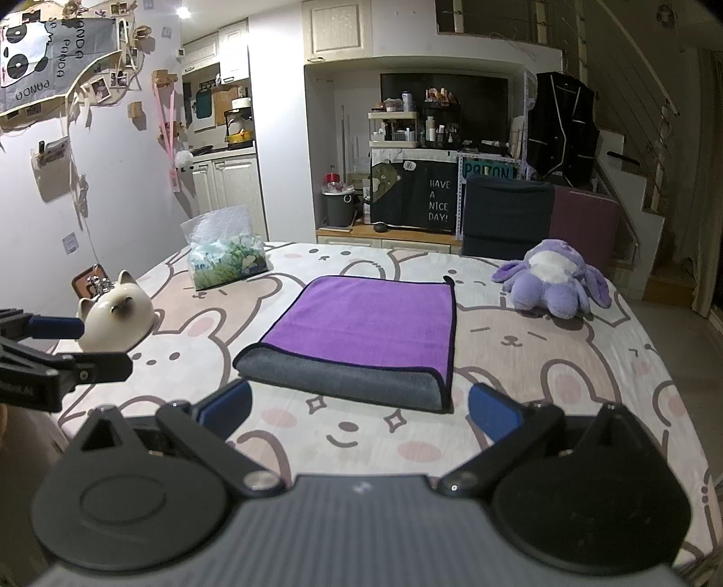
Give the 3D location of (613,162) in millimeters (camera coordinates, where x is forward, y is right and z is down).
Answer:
(1565, 1619, -925)

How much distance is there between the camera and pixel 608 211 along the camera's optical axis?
5.135 feet

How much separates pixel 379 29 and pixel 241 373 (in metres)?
2.141

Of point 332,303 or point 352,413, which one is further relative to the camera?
point 332,303

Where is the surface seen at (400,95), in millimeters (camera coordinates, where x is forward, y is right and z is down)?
(2156, 291, -1582)

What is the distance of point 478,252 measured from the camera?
136.8 cm

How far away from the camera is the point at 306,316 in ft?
1.895

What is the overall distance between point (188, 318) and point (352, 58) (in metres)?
1.974

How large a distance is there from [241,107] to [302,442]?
8.603ft

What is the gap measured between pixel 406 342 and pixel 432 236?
192.2cm

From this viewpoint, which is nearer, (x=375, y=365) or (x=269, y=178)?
(x=375, y=365)

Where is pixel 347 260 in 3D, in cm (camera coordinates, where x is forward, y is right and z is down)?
(78.3, -3.3, -10.7)

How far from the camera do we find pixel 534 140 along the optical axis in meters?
1.674

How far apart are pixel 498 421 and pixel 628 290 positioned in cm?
273.5

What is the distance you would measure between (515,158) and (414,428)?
6.675 ft

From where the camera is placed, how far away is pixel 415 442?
1.178 ft

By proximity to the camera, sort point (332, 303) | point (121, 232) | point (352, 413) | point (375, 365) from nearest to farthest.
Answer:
point (352, 413)
point (375, 365)
point (332, 303)
point (121, 232)

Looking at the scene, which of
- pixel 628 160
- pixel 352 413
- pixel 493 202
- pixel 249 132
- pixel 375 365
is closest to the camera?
pixel 352 413

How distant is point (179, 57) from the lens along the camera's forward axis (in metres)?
0.961

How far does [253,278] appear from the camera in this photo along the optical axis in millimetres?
727

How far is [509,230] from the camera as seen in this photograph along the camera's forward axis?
1281 millimetres

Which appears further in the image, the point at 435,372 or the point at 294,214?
the point at 294,214

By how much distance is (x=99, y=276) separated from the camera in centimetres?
48.4
